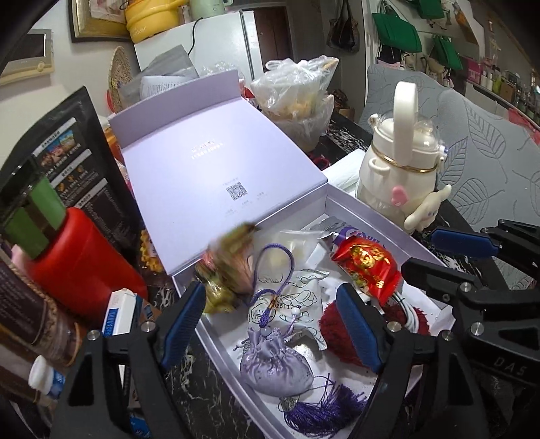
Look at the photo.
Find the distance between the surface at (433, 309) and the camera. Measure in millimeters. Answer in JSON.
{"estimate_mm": 173}
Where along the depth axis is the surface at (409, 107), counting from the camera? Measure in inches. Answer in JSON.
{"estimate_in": 4.8}
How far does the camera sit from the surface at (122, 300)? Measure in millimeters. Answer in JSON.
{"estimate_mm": 150}
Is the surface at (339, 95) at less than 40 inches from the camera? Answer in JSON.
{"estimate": false}
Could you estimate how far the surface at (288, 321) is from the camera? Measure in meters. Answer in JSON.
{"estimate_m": 0.155}
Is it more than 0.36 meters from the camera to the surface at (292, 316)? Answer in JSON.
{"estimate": false}
